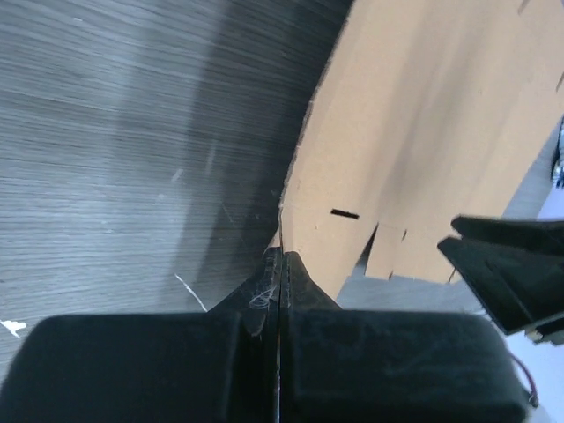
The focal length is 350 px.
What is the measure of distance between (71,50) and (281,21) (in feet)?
0.400

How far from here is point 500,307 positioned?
25.2 centimetres

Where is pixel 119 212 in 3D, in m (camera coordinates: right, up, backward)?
(-0.099, 0.000, -0.208)

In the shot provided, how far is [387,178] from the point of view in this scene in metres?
0.332

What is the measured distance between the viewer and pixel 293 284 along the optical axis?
101mm

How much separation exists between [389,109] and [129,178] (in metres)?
0.216

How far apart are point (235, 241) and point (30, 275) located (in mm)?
130

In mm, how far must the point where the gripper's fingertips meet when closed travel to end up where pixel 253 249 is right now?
133

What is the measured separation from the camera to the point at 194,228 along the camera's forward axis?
0.792ft

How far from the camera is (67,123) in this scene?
17.5cm

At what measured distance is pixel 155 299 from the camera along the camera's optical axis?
9.70 inches

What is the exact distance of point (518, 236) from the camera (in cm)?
27.8

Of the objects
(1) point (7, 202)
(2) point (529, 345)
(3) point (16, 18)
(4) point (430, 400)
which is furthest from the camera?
(2) point (529, 345)

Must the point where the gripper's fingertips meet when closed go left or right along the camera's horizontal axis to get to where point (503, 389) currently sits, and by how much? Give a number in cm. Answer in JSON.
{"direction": "right", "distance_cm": 2.2}

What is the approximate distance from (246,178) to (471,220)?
19.8cm

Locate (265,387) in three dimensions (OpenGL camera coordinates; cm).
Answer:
(-0.3, -3.2, -6.3)

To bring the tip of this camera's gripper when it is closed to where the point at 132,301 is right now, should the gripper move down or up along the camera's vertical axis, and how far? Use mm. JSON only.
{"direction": "down", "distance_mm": 44}

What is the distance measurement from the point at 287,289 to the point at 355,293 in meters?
0.313

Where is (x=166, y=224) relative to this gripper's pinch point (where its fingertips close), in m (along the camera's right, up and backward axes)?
(-0.075, 0.010, -0.079)

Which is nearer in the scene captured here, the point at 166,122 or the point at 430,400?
the point at 430,400

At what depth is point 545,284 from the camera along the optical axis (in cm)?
23.1

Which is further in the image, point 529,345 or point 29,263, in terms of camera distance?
point 529,345

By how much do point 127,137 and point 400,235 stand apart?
293 millimetres

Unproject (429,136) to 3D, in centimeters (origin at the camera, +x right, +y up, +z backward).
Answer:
(14.7, 7.7, -34.4)

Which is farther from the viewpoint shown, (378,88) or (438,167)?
(438,167)

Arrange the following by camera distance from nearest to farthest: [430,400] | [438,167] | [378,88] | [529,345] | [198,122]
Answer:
[430,400]
[198,122]
[378,88]
[438,167]
[529,345]

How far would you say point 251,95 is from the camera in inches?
8.90
